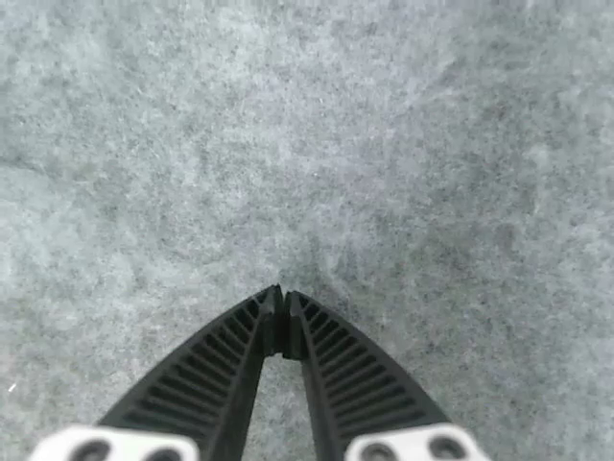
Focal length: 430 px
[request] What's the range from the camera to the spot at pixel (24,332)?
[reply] Looks like 5.4 in.
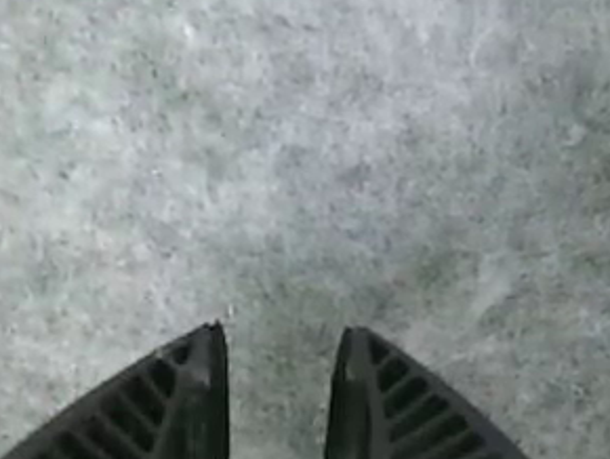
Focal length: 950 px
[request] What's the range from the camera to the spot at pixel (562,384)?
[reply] Looks like 6.1 in.
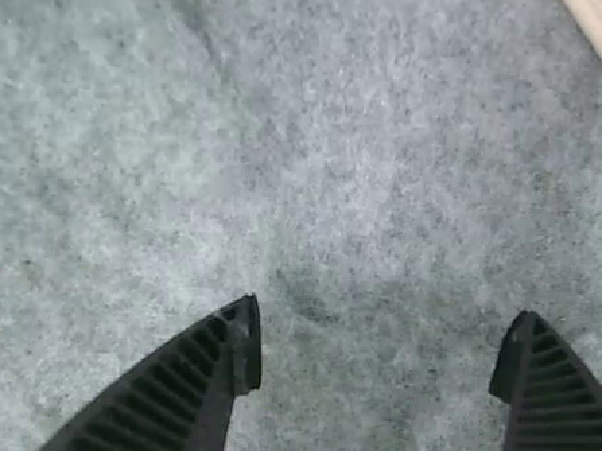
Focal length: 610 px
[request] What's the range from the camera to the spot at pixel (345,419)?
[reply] Looks like 5.7 in.
